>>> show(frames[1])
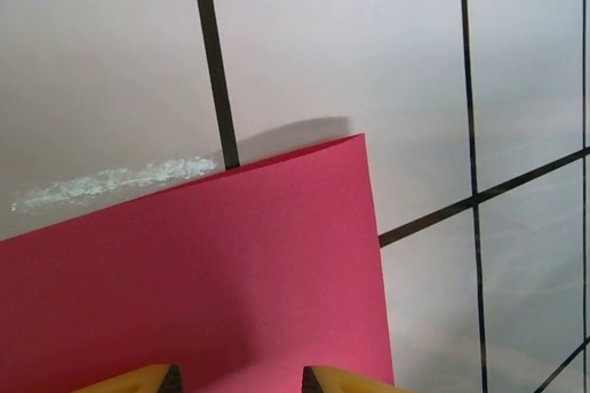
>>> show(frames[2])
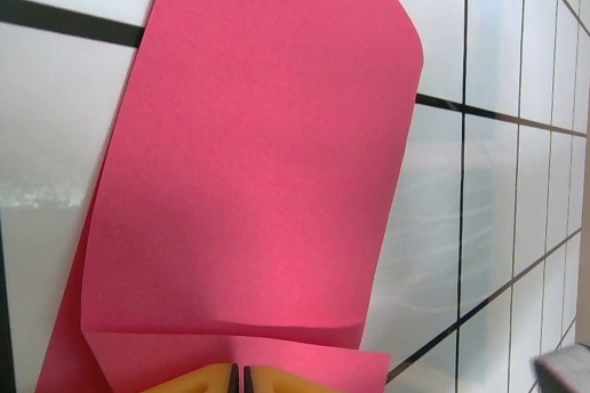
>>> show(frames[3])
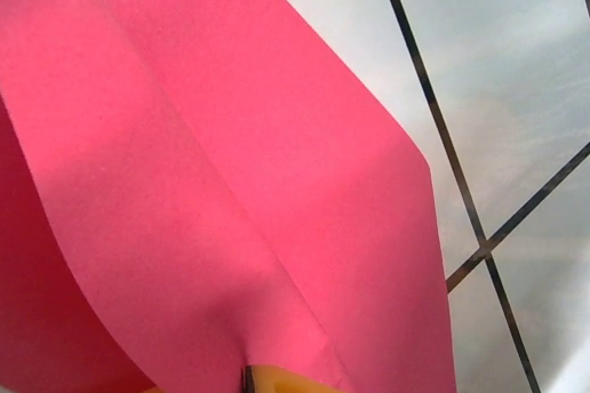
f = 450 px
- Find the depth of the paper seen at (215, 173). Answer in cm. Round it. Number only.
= 9
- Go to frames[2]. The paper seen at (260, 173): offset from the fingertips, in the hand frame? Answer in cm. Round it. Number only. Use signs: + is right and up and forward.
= 0, 4, 3
